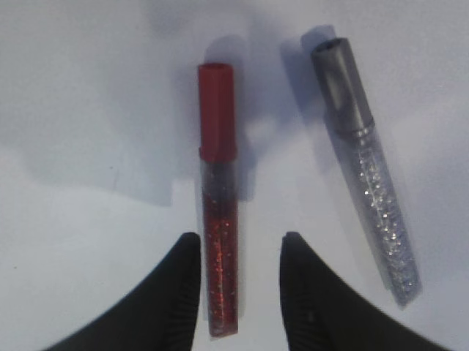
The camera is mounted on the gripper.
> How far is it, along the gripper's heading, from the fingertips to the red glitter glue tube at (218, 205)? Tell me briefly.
Close to 0.021 metres.
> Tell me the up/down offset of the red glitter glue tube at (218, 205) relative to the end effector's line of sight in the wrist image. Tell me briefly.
About 0.009 metres up.
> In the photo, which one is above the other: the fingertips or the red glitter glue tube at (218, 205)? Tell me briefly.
In the photo, the red glitter glue tube at (218, 205) is above the fingertips.
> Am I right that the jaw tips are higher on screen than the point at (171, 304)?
Yes.
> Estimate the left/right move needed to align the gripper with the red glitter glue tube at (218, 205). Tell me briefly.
Close to 0.008 metres left.
